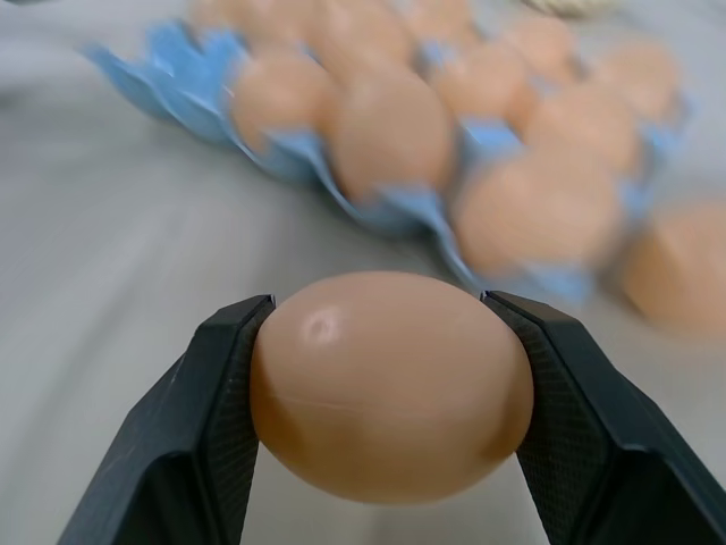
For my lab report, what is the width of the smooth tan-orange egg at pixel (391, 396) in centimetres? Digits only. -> 4.7
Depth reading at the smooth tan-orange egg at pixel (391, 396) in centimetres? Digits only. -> 6.7
